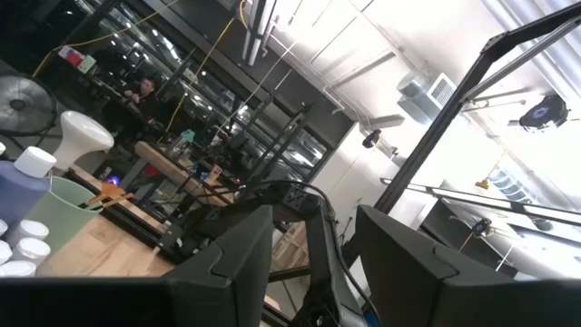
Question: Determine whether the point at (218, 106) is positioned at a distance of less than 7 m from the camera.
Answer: yes

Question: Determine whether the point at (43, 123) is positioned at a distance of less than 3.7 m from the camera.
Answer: yes

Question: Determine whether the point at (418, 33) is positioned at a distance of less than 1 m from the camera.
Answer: no

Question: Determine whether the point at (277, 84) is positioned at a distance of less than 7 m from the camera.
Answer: yes

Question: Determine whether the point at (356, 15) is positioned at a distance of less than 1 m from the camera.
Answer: no

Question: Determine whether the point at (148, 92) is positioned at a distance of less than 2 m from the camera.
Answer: no

